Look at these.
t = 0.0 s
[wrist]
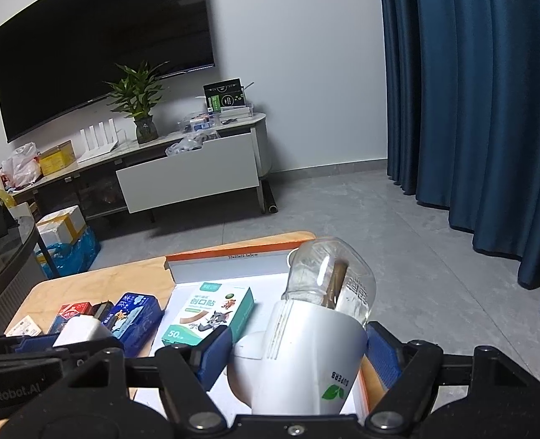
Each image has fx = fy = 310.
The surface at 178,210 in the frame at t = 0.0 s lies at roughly 1.69 m from the camera.
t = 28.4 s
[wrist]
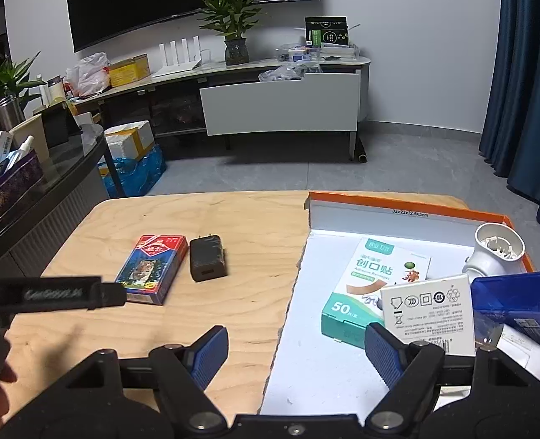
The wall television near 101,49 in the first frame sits 1.30 m from the camera.
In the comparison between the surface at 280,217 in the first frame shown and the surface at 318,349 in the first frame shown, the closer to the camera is the surface at 318,349 in the first frame shown.
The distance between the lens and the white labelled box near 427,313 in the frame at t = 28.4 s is 0.17 m.
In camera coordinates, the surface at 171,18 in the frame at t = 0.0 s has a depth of 1.29 m.
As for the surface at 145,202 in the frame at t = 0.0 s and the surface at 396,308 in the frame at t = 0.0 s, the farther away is the surface at 145,202 in the frame at t = 0.0 s.
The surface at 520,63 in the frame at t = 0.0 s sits 0.62 m from the camera.
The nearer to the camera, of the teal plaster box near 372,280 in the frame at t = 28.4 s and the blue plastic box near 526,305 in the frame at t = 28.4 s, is the blue plastic box.
